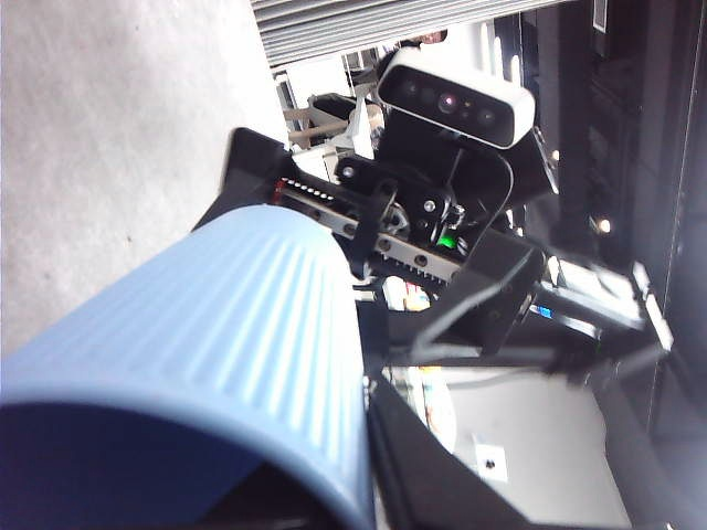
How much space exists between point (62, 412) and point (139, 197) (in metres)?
0.310

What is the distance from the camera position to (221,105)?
1.895 ft

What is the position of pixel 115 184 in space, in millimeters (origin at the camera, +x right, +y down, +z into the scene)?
(-176, -58, 360)

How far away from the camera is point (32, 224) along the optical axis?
28.0 cm

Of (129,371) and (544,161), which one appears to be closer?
(129,371)

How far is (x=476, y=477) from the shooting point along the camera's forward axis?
0.251ft

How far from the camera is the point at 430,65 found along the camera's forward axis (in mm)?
224

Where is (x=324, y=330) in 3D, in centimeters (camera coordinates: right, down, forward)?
(-0.8, 1.4, 10.5)

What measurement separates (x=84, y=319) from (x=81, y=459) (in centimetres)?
4.5

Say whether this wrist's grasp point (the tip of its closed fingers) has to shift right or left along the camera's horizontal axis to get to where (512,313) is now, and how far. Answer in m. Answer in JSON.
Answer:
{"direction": "right", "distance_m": 0.071}

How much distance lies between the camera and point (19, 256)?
267 mm

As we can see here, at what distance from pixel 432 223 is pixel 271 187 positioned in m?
0.081

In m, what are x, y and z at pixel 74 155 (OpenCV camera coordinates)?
(-0.183, -0.071, 0.322)

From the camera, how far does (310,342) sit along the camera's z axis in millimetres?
97

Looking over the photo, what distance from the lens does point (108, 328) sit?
8.3 centimetres

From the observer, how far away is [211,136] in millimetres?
536

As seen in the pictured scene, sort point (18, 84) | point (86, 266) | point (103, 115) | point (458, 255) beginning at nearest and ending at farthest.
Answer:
point (458, 255), point (18, 84), point (86, 266), point (103, 115)

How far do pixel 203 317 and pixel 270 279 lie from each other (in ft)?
0.072

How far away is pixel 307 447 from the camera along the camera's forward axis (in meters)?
0.075

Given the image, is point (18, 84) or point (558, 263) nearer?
point (18, 84)

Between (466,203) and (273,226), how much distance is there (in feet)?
0.503

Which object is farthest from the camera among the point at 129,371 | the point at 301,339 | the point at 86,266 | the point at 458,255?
the point at 86,266

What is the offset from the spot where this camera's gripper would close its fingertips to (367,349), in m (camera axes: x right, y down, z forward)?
(0.002, 0.010, 0.114)

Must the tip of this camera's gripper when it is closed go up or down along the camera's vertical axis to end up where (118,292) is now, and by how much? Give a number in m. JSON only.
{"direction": "up", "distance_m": 0.025}

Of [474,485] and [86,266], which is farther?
[86,266]

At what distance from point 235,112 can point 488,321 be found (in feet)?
1.584

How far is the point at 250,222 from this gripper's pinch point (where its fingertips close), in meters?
0.055
